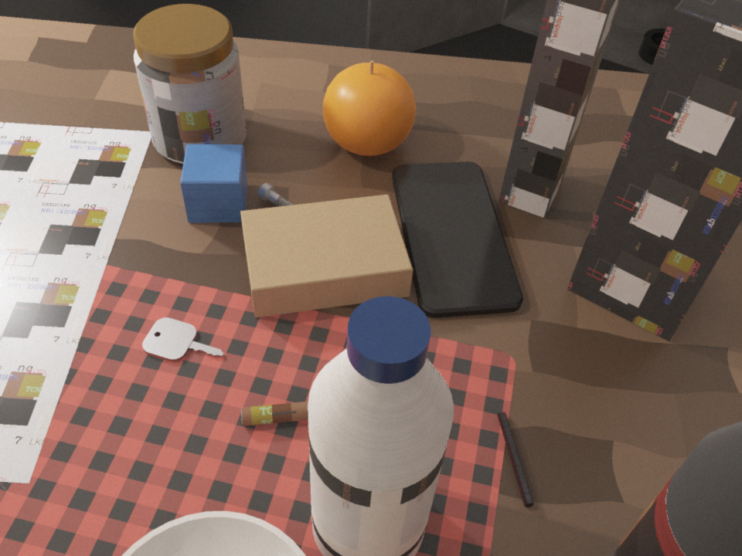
[request] At what distance from the camera does the block at <214, 183> appear? Answer in a sentence.
[reply] That's 51.1 centimetres.
[request] distance the bottle at <377, 434> and the jar at <189, 79>
Tell me briefly.
[reply] Looks like 32.6 centimetres.
[request] The bottle at <377, 434> or the battery at <274, 413>, farther from camera? Answer in a sentence.
[reply] The battery is farther.
[request] closest to cam between point <139, 169> and point <301, 315>? Tell me briefly.
[reply] Point <301, 315>, it seems.
